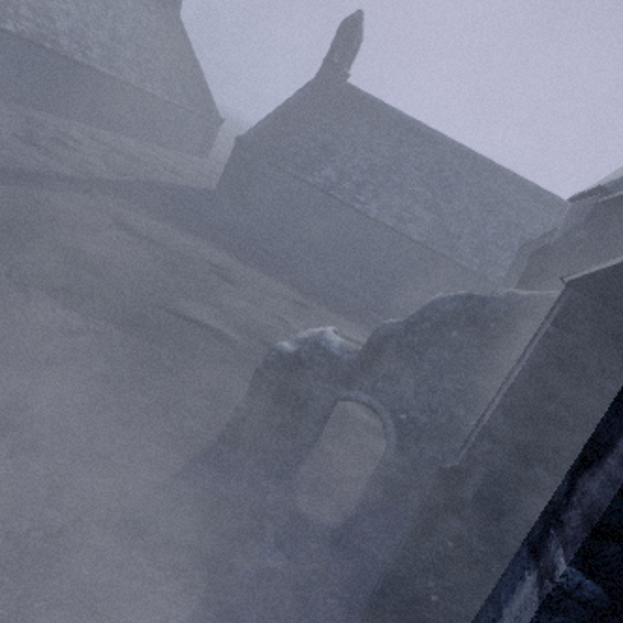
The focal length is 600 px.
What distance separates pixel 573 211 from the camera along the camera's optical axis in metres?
21.1

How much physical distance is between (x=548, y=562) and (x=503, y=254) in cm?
3279

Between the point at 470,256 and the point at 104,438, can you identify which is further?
the point at 470,256

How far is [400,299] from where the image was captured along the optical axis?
97.5 ft

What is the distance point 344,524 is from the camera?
29.5 ft

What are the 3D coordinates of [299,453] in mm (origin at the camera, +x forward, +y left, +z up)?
(10599, 156, -2511)

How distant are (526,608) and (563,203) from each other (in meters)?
38.2

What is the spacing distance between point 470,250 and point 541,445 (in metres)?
28.0

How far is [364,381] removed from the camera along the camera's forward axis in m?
10.3

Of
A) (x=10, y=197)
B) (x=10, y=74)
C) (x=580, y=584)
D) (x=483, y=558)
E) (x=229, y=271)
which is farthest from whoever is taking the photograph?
(x=10, y=74)

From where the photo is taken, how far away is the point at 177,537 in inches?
290

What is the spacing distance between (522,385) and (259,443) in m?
5.44

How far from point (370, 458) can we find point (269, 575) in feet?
15.0

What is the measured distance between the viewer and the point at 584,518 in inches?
82.1

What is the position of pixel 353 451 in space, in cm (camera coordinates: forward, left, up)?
(1157, -87, -274)

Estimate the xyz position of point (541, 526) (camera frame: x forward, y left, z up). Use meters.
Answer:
(2.52, -1.05, -0.98)

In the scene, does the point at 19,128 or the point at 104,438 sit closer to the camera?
the point at 104,438

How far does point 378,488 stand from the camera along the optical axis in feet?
34.0

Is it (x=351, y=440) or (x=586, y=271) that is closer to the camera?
(x=586, y=271)

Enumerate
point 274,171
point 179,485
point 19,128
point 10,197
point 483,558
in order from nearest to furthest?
1. point 483,558
2. point 179,485
3. point 10,197
4. point 19,128
5. point 274,171

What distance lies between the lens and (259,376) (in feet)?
32.6

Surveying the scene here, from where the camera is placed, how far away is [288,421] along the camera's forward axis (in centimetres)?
1088

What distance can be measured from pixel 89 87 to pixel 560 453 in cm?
3567
